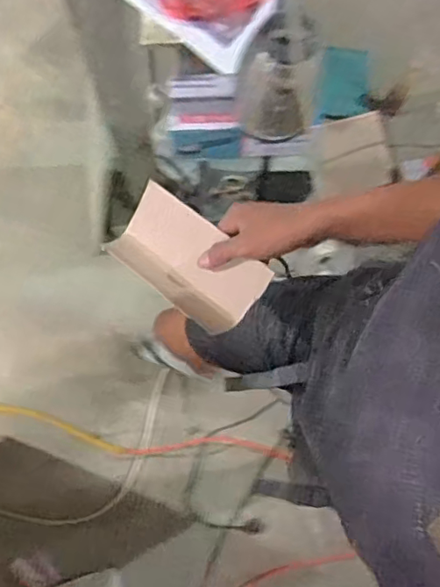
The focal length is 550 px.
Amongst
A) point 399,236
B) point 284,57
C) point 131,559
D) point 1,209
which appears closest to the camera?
point 399,236

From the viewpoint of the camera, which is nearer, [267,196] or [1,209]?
[267,196]

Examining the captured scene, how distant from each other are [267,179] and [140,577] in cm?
112.4

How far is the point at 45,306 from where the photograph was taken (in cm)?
160.0

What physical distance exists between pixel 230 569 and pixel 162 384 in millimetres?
555

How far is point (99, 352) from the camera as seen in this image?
62.05 inches

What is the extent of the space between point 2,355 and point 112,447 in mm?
407

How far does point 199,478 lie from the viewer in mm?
1547

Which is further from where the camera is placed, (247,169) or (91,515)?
(91,515)

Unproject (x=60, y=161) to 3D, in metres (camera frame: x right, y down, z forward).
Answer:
(-0.511, -0.419, 1.757)

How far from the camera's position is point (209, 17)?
4.482 feet

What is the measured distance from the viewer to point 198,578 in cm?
152.0

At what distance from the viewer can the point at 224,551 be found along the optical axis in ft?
5.032

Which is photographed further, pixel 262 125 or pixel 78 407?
pixel 78 407

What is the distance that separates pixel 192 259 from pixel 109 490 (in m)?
1.134

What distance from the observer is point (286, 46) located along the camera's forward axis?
864 millimetres

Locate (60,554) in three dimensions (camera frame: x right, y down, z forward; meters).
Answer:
(-0.442, 0.721, 1.481)

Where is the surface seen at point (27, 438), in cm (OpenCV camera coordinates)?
(-54.3, 40.8, 152.5)

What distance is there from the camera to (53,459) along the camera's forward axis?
1.524 metres

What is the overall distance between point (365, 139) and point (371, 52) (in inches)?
9.94

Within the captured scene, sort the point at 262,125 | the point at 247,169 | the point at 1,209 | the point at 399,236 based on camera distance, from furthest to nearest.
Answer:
the point at 1,209, the point at 247,169, the point at 262,125, the point at 399,236

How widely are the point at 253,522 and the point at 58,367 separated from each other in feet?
2.333

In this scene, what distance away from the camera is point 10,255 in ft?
5.334
